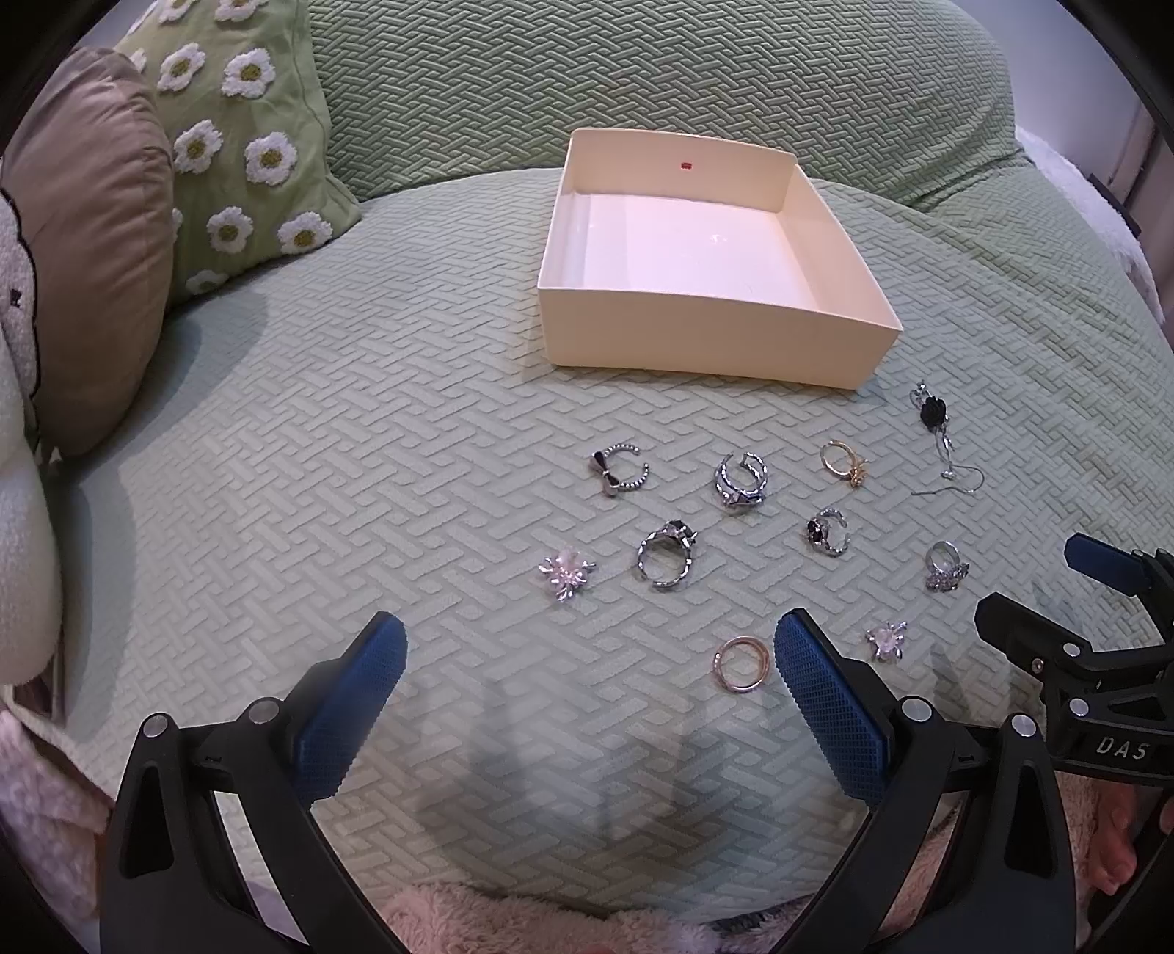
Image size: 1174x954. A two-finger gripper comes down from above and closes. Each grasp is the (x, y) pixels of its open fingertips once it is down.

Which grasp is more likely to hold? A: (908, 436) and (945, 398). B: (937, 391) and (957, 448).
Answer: A

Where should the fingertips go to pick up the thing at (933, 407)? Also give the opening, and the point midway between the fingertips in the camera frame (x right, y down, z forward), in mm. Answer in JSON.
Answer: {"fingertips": [[917, 441], [940, 395]], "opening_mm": 52, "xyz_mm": [197, -40, 201]}

